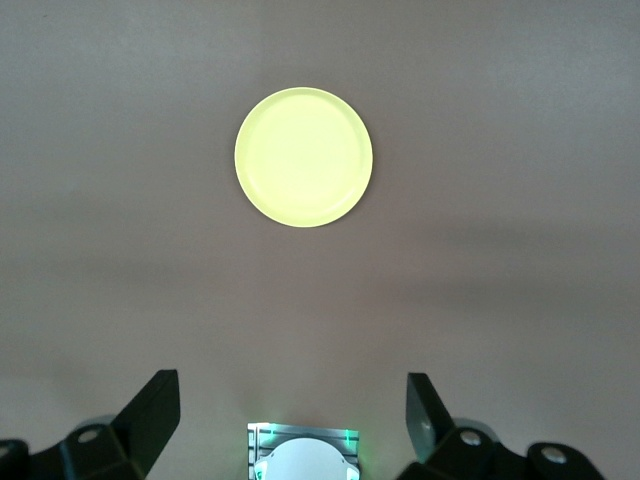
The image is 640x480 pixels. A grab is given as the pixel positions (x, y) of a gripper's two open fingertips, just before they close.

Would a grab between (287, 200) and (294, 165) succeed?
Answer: No

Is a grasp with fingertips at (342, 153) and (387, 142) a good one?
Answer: Yes

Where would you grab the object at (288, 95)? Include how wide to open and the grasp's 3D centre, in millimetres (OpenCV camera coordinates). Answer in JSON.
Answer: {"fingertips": [[290, 232], [297, 199]], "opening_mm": 50, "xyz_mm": [-42, -37, 557]}

